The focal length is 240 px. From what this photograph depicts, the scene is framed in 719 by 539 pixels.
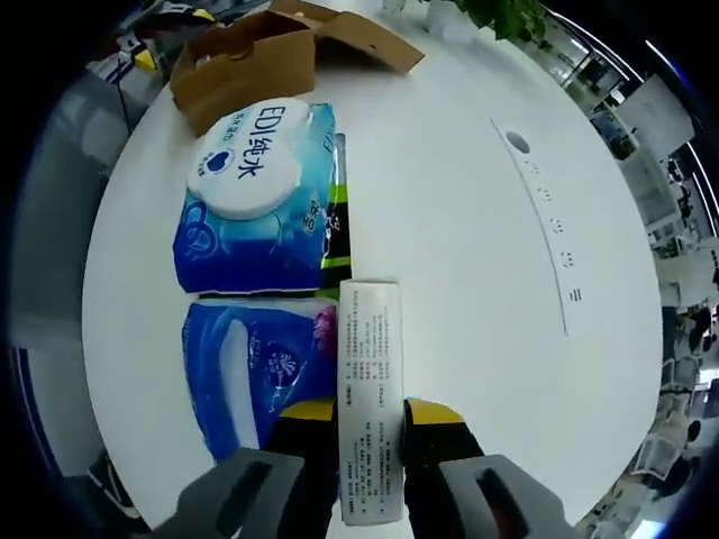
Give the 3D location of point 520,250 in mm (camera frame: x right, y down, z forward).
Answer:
(145, -37, 196)

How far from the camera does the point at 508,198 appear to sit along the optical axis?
207mm

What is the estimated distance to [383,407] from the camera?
85 mm

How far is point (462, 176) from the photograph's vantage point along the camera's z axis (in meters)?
0.20

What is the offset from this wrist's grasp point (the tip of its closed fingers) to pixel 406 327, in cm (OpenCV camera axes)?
(1.3, -2.8, 3.9)

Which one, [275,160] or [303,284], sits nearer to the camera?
[275,160]

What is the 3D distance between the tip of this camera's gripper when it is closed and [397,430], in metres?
0.05

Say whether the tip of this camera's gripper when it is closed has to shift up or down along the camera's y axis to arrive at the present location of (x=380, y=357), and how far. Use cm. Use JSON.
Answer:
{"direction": "up", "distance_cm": 2.8}

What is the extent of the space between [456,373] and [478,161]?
21.4 cm

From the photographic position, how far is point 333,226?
169 millimetres

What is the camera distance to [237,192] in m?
0.10

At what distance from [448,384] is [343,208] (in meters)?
0.16

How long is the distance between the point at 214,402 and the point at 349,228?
0.482 ft

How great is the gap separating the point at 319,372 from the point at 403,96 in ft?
1.01

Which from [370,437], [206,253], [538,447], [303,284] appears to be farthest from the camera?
[538,447]

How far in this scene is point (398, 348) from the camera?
92mm

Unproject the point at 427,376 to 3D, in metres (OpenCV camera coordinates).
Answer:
(0.041, 0.064, 0.163)

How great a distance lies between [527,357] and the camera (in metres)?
0.18

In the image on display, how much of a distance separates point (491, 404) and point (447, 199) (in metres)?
0.18

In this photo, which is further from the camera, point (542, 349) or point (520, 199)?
point (520, 199)

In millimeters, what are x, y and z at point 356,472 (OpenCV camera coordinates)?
(-6, 74, 75)

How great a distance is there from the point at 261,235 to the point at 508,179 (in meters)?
0.25

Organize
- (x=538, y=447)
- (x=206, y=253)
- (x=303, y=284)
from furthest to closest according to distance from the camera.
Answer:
(x=538, y=447) > (x=303, y=284) > (x=206, y=253)

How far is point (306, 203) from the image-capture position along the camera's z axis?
4.82 inches

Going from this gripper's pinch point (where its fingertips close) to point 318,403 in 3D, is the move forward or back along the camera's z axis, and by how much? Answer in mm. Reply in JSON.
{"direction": "back", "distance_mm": 35}

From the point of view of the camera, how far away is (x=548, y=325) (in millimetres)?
187

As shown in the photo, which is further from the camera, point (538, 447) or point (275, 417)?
point (538, 447)
